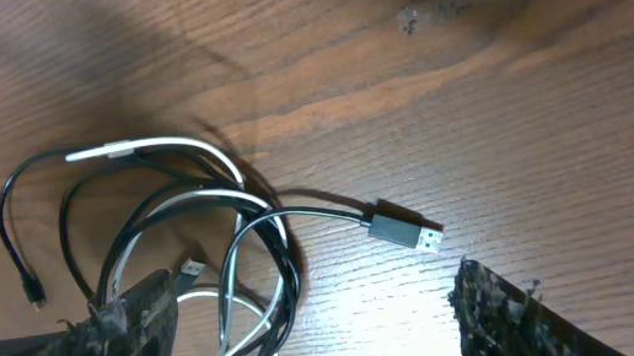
Depth-wise, pixel (262, 85) exceeds pixel (37, 350) by 178 millimeters.
Seen from the camera, pixel (623, 317) lies at a depth of 206 millimeters.
The distance between the lens and pixel (374, 149) is 228 millimeters.
